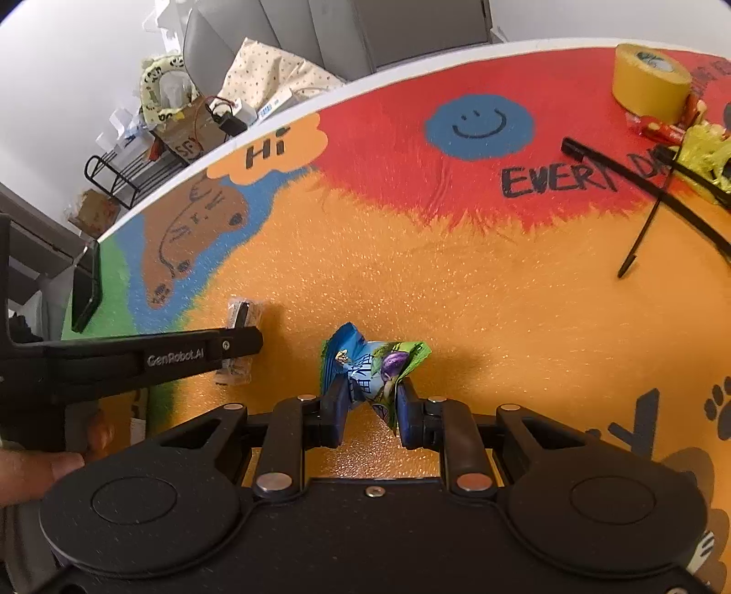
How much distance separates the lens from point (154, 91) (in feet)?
3.603

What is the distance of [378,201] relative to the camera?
0.842 feet

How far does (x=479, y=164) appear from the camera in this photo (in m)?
0.242

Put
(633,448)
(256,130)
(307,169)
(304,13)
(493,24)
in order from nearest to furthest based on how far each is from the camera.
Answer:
(633,448)
(307,169)
(256,130)
(304,13)
(493,24)

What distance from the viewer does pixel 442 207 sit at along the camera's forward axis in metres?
0.237

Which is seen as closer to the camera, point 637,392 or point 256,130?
point 637,392

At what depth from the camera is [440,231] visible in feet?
0.755

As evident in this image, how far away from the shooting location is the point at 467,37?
1.416m

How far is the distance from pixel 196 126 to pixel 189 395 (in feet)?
5.382

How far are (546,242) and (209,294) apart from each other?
274mm

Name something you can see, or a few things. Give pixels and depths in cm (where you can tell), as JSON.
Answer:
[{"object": "yellow tape roll", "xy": [648, 82]}, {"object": "clear snack bar", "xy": [240, 315]}, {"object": "black phone", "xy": [87, 287], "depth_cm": 36.7}]

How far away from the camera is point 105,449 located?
19.2cm

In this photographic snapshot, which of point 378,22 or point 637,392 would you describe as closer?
point 637,392

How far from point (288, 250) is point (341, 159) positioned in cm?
9.8

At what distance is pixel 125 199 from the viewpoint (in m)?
1.925

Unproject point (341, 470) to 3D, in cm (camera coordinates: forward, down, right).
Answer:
(19.1, 10.4, -2.1)

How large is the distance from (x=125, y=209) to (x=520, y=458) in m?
2.759

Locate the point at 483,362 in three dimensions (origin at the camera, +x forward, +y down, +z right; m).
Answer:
(0.190, 0.036, 0.063)
